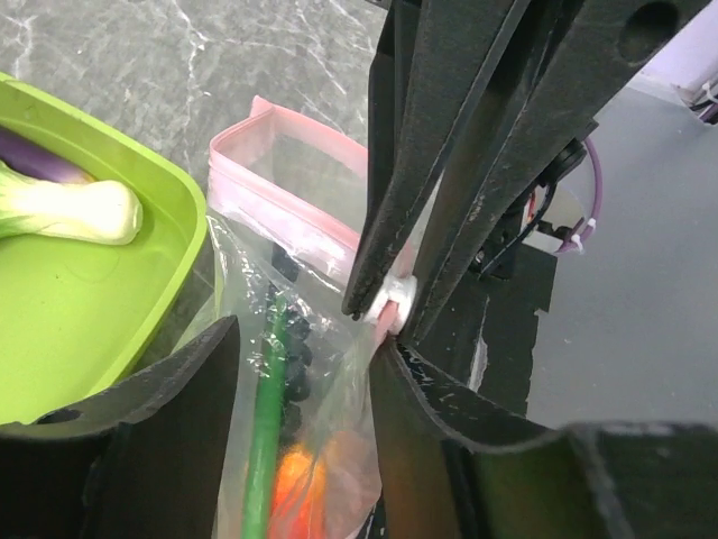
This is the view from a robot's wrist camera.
| viewer distance to point [707, 192] | 0.597 metres. |
| point [431, 63] distance from viewpoint | 0.091 metres. |
| distance from camera to point [411, 312] | 0.118 metres. |
| point [484, 58] distance from viewpoint | 0.090 metres. |
